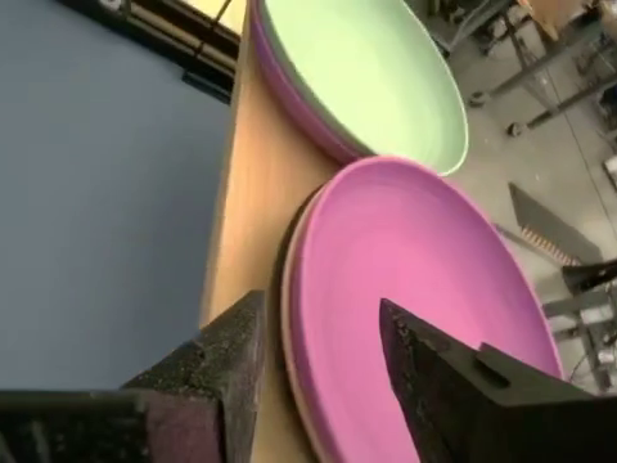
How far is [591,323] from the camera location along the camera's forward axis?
100.64 inches

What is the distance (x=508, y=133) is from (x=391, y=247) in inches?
147.86

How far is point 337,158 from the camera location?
25.3 cm

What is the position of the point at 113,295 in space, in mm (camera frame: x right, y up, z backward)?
(-139, -45, -285)

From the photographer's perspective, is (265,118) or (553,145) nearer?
(265,118)

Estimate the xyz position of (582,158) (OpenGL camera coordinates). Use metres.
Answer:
(2.903, 0.773, -4.634)

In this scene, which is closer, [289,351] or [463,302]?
[289,351]

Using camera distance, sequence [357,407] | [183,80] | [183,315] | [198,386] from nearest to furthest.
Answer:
1. [198,386]
2. [357,407]
3. [183,315]
4. [183,80]

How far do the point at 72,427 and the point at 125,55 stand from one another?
409mm

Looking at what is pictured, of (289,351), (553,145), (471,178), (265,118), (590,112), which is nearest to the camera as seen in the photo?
(289,351)

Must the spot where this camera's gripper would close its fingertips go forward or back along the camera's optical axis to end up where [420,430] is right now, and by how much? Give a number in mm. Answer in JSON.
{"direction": "back", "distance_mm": 26}

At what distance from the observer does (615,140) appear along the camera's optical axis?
213.86 inches

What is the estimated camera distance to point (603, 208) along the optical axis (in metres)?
4.432

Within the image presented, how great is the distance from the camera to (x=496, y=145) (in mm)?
3280

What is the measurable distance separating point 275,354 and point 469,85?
3552 millimetres

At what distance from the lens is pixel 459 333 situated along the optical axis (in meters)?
0.250

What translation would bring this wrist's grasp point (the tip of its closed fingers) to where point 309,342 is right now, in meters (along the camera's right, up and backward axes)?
(-0.002, -0.020, -0.037)

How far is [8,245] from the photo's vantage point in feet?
0.832

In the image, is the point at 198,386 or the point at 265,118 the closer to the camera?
the point at 198,386

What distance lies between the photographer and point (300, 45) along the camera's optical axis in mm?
278

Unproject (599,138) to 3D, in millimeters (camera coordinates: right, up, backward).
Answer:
(3575, 1151, -5392)

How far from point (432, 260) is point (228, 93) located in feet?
0.952

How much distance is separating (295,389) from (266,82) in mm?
178

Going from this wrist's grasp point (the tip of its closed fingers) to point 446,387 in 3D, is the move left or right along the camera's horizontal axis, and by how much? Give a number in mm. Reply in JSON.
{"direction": "right", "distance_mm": 21}

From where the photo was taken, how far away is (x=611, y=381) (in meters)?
2.329

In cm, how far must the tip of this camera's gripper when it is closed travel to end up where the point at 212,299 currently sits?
7.9

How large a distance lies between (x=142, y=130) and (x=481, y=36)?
13.319 feet
